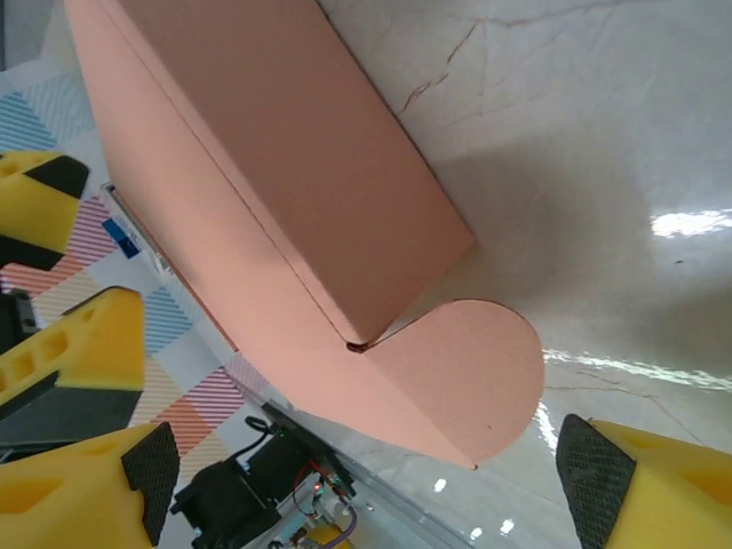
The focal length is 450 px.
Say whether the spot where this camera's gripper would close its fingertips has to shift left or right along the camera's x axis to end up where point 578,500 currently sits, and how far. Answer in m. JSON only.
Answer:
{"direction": "right", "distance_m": 0.040}

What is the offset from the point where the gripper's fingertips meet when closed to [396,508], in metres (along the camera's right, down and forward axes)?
(0.029, 0.164, 0.291)

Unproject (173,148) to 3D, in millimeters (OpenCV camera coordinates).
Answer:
(-44, -30, 106)

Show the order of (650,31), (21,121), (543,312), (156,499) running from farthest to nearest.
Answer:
(21,121), (543,312), (156,499), (650,31)

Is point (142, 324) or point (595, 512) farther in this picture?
point (142, 324)

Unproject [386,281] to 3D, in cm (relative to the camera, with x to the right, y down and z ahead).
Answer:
(0.6, 0.1, 9.8)

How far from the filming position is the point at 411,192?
0.342 ft

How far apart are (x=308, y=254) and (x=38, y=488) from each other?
0.059 m

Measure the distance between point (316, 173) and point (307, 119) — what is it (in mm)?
12

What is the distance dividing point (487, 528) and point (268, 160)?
231mm

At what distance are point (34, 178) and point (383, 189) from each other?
0.202 meters

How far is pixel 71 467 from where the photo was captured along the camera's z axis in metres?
0.071

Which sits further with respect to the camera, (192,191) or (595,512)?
(192,191)

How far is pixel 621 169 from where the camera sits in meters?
0.074

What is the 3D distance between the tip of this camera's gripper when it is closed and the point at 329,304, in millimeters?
30

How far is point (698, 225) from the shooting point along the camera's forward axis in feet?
0.232

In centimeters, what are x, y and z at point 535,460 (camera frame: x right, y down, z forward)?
(6.0, 6.3, 15.4)

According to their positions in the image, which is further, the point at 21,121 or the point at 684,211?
the point at 21,121

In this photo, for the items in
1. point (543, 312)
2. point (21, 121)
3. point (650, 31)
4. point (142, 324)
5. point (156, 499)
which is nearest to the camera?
point (650, 31)

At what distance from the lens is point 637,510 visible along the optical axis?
6.7cm

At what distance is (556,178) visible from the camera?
8.4cm

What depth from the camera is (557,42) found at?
2.75 inches

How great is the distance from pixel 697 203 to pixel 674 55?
0.022 meters

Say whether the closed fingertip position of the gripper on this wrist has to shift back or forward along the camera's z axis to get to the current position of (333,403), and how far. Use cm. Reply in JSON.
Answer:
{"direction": "forward", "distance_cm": 5.9}

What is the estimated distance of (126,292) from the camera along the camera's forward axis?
0.174m

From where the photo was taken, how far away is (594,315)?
0.318 ft
